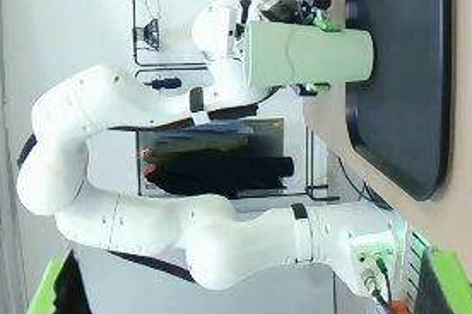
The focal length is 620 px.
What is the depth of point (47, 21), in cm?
432.0
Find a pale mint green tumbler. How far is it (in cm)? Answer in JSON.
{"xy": [283, 53], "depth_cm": 76.2}
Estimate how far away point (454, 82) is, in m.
0.55
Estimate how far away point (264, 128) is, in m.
4.36
